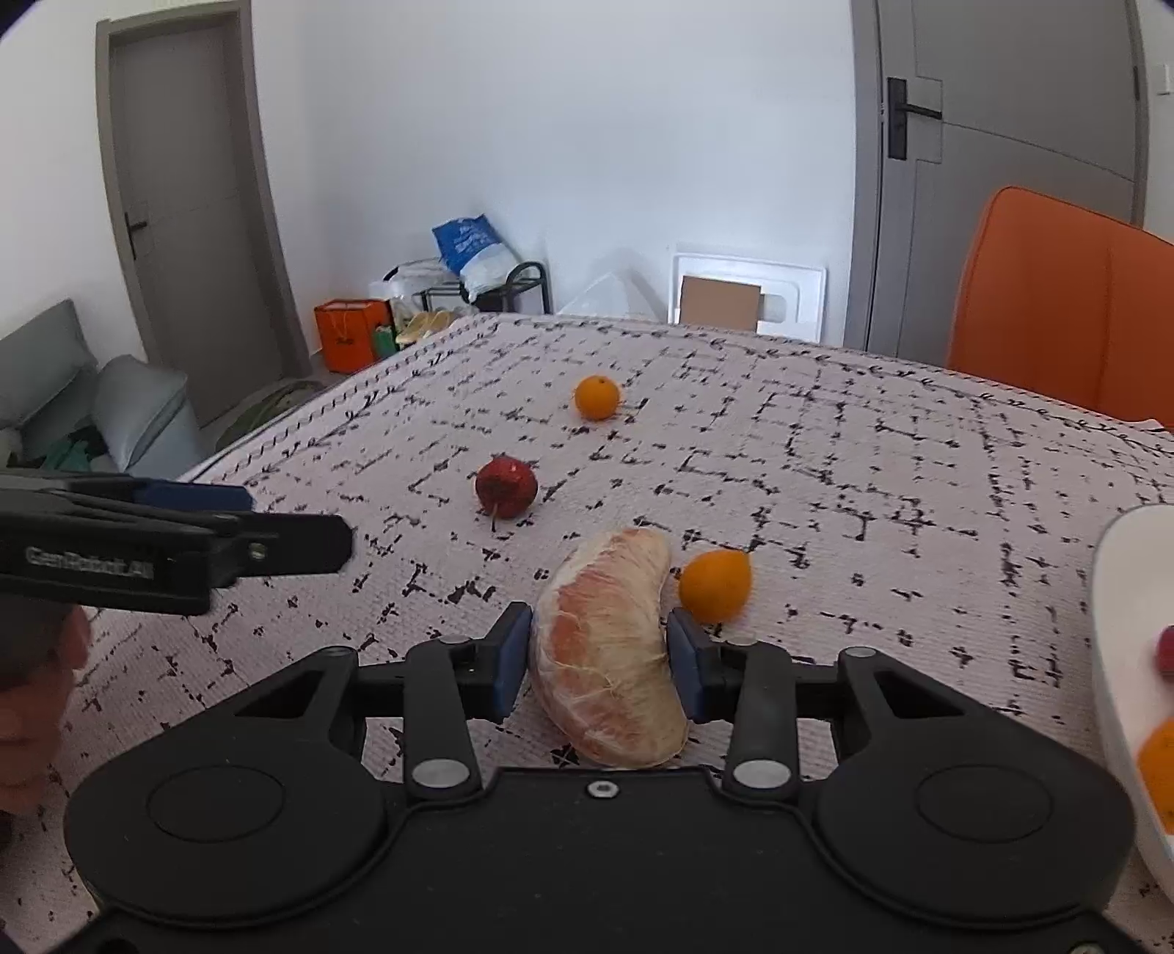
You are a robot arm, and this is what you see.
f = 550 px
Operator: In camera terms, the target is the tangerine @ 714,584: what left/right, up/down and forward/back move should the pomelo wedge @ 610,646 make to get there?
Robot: 3.5 centimeters right, then 0.2 centimeters up, then 6.1 centimeters forward
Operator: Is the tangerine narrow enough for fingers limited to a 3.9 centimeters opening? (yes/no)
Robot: yes
